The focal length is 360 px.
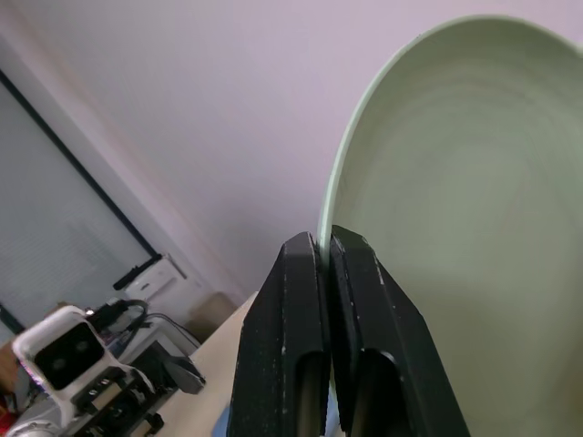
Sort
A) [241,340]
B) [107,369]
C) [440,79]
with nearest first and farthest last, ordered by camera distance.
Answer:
[241,340] < [440,79] < [107,369]

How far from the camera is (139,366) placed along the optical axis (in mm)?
279

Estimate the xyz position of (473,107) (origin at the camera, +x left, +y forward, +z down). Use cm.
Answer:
(-7.4, 14.1, -4.3)

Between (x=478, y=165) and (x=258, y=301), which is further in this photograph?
(x=478, y=165)

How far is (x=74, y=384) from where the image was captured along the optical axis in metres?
0.25

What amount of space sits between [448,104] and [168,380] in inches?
10.59

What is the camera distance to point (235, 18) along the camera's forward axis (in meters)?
0.80

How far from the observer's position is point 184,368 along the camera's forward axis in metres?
0.26

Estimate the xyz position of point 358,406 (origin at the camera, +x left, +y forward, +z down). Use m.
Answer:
(-0.013, 0.064, 0.034)

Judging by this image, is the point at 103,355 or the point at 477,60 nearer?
the point at 477,60

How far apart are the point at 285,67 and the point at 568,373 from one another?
791 millimetres

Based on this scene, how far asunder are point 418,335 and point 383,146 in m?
0.07

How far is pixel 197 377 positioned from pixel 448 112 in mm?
227

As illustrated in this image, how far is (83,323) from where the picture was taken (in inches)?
10.33

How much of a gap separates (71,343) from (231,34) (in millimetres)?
773

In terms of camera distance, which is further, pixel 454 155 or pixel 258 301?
pixel 454 155

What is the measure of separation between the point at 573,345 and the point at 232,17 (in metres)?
0.86

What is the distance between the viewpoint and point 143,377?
0.894 feet

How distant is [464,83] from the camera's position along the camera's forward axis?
0.443ft

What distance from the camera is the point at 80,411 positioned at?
0.25 m

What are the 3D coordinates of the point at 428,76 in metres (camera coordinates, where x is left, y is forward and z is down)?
(-0.049, 0.123, -0.049)

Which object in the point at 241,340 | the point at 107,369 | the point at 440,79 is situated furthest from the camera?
the point at 107,369

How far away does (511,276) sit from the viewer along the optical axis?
0.465ft
